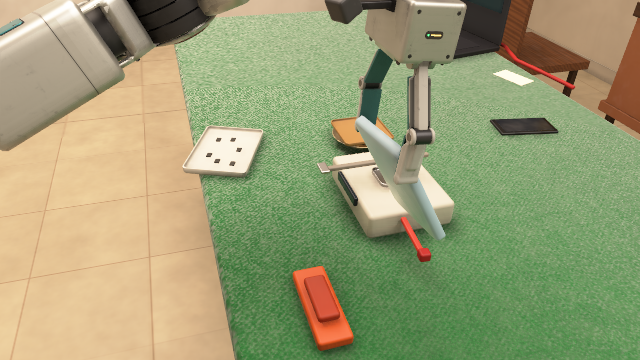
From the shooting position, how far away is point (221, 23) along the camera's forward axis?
179.2 cm

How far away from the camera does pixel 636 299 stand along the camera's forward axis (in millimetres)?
750

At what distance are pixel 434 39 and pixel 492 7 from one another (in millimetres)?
1274

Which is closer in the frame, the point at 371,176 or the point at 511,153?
the point at 371,176

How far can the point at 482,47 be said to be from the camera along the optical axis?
1.601m

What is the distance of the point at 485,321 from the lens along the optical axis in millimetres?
708

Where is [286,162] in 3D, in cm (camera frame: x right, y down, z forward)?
(-7.0, -3.6, 104.0)

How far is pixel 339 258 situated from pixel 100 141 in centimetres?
209.5

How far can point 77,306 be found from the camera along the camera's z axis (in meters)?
1.652

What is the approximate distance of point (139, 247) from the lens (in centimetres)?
189.4

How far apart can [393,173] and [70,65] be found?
38.8 centimetres

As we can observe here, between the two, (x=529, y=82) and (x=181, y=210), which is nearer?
(x=529, y=82)

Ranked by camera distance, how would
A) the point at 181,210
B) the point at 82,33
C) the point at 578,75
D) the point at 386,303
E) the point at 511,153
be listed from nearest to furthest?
the point at 82,33, the point at 386,303, the point at 511,153, the point at 181,210, the point at 578,75

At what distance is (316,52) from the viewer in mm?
1576

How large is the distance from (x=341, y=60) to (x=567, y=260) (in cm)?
92.8

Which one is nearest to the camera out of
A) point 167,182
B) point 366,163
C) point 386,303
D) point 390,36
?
point 390,36

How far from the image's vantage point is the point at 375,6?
0.474 m

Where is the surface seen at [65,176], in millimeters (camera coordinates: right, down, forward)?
(-1156, -16, 2269)

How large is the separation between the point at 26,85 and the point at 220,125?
0.634 meters

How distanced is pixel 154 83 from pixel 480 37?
2.149 m

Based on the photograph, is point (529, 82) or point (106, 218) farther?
point (106, 218)

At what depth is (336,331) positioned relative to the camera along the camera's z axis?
2.182ft

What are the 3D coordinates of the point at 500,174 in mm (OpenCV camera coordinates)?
(370, -11, 1023)
